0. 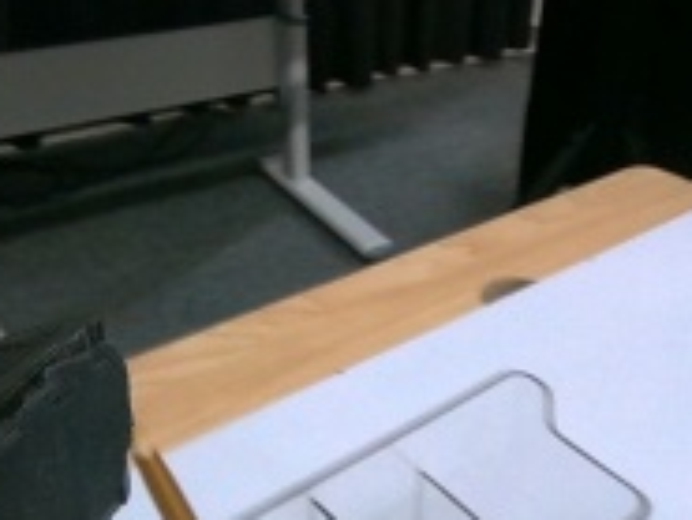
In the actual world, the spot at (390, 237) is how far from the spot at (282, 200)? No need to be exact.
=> roughly 30 centimeters
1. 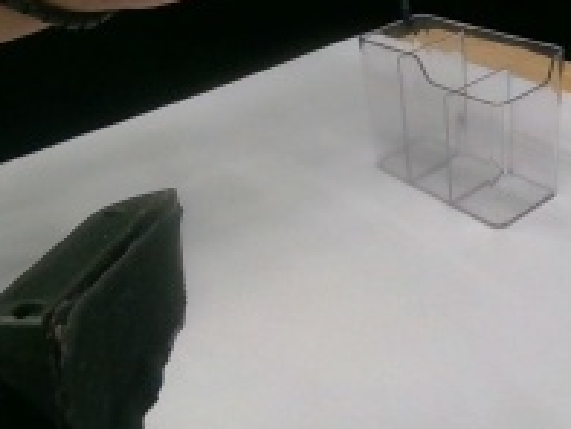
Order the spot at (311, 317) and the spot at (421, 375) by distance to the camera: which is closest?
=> the spot at (421, 375)
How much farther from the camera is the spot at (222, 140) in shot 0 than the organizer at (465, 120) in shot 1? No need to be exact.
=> 189 centimeters
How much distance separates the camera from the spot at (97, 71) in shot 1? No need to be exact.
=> roughly 134 centimeters
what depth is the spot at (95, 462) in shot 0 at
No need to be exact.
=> roughly 8 centimeters
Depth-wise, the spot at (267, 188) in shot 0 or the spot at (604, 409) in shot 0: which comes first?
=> the spot at (604, 409) in shot 0
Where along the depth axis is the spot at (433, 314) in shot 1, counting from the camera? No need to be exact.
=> roughly 33 centimeters
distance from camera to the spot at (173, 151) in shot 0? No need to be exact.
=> roughly 218 centimeters
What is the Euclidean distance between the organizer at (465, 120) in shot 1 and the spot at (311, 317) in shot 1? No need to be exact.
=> roughly 15 centimeters
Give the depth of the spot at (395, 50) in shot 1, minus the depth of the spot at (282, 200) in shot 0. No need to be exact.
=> -157 centimeters
